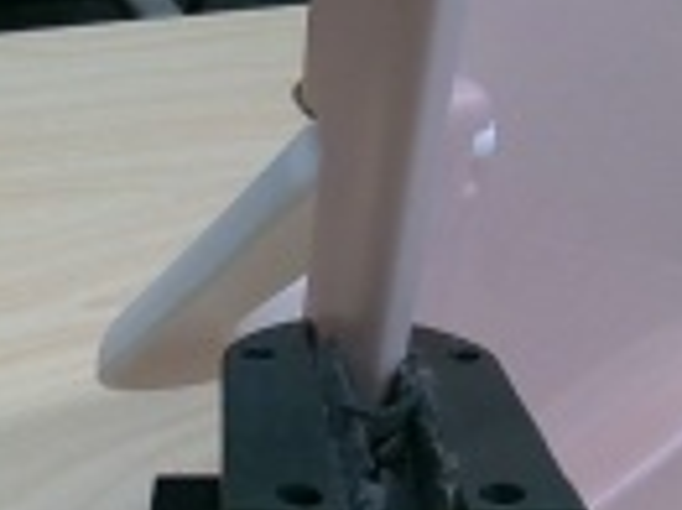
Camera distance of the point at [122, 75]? 49.4cm.
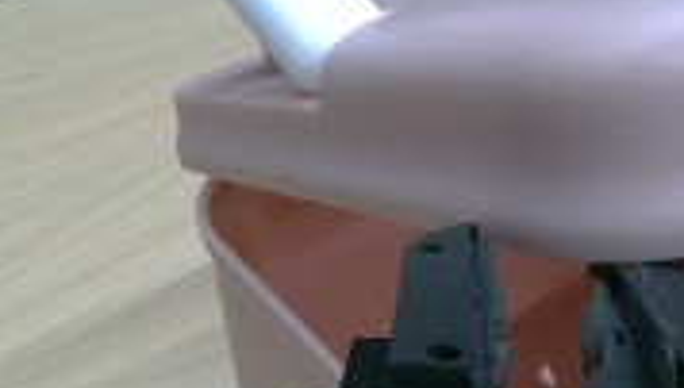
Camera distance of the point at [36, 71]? 49.9cm.
